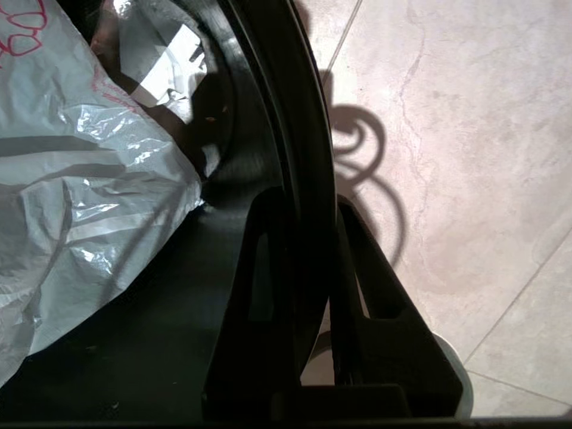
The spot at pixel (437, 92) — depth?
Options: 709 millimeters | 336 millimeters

336 millimeters

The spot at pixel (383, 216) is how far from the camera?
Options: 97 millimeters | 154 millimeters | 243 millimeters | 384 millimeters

384 millimeters

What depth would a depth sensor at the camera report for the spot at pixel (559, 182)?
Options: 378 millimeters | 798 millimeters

378 millimeters

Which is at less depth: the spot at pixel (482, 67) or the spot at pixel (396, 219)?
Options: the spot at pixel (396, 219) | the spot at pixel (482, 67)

the spot at pixel (482, 67)

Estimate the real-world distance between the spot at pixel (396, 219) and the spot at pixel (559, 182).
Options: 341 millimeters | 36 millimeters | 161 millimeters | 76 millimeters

161 millimeters

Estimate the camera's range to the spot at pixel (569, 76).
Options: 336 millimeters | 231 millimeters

336 millimeters

